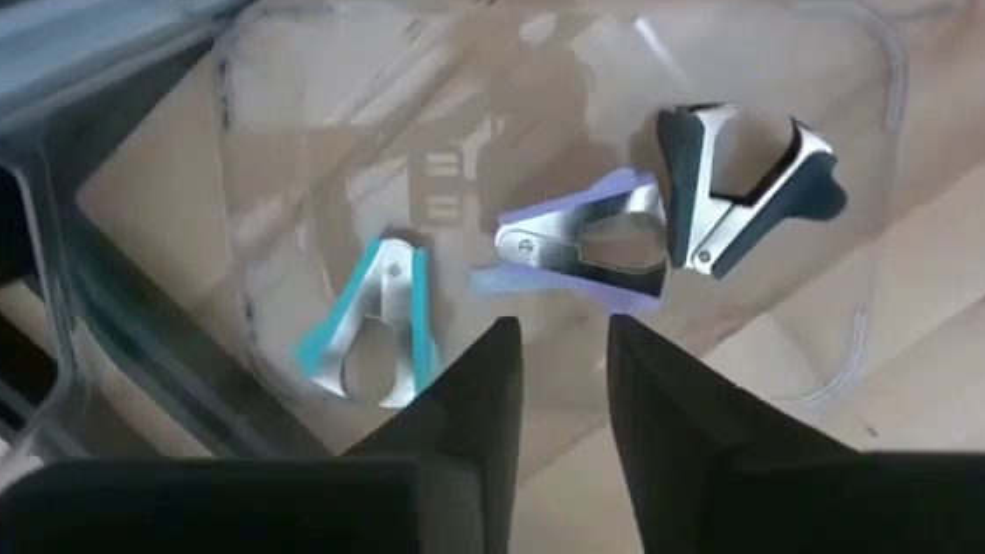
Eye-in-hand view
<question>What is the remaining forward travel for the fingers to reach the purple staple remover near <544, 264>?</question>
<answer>~3.1 in</answer>
